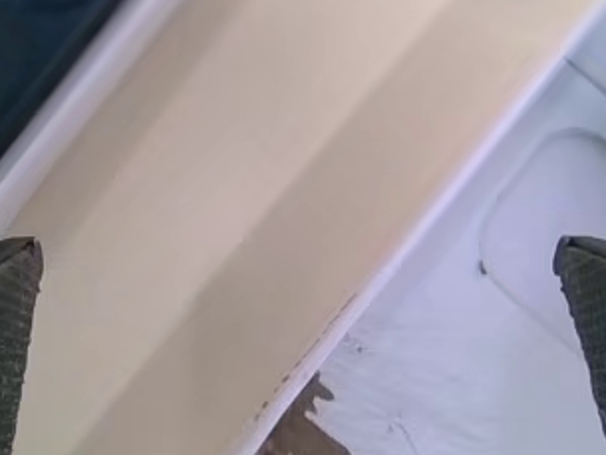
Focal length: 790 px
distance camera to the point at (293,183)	0.174 m
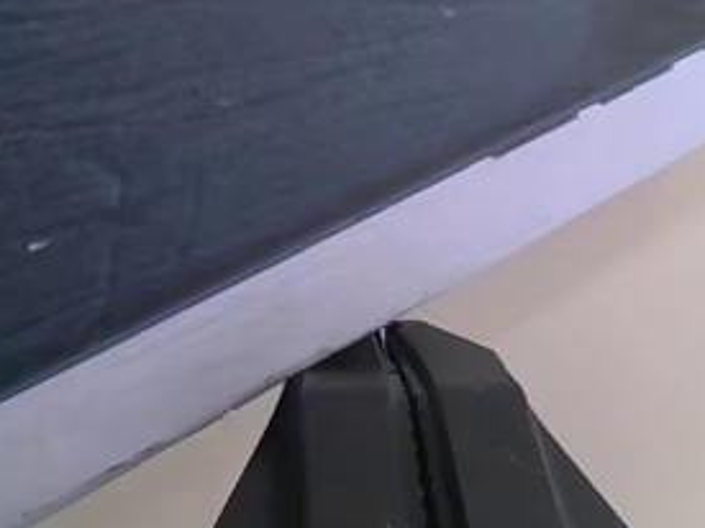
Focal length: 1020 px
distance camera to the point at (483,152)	0.099 m
